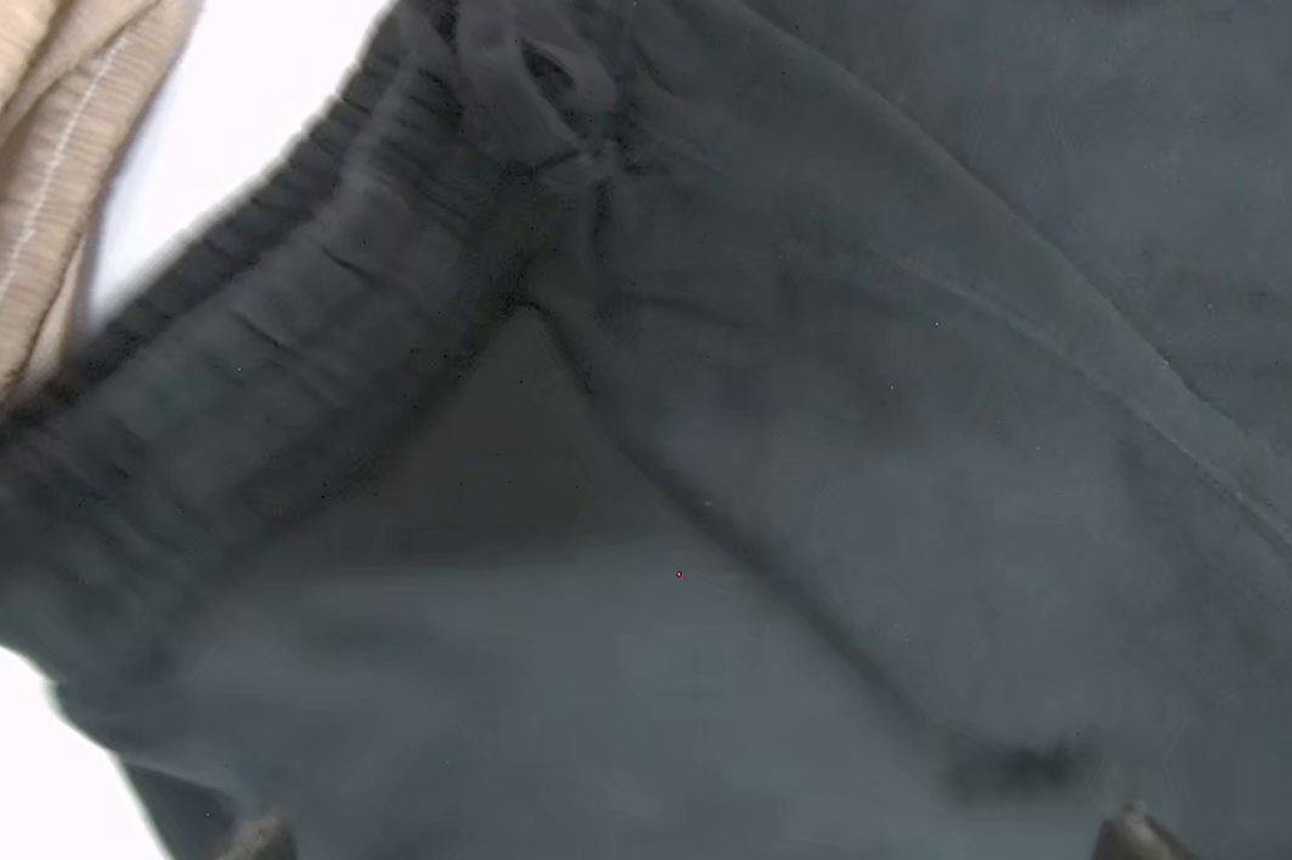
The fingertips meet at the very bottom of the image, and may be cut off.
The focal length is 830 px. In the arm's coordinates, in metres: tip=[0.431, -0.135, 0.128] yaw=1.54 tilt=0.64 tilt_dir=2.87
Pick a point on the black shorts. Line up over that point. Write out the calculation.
Black shorts: pixel (982, 334)
Spot straight below the gripper: (605, 689)
Gap right in the image ≈ 0.095 m
Gap up in the image ≈ 0.078 m
Image right, in the arm's axes = (cos(yaw), sin(yaw)) = (cos(1.54), sin(1.54)) = (0.031, 1.000)
Image up, in the arm's axes = (-sin(yaw), cos(yaw)) = (-1.000, 0.031)
Move = gap right * image right + gap up * image up = 0.095 * (0.031, 1.000) + 0.078 * (-1.000, 0.031) = (-0.075, 0.097) m
Target = tip + move = (0.431, -0.135) + (-0.075, 0.097) = (0.356, -0.038) m
Distance to move = sqrt((-0.075)^2 + 0.097^2) = 0.123 m
Lined up before the move (within 0.02 m)? 0.123 >= 0.02, so no
